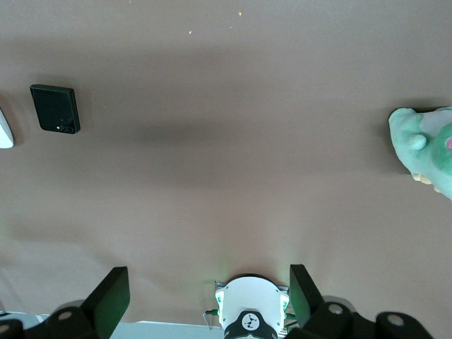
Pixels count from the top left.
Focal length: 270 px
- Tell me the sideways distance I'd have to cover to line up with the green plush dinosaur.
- 27.8 centimeters right
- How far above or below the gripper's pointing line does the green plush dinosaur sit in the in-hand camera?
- 8.3 centimeters up
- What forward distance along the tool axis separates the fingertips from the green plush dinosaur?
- 21.5 centimeters
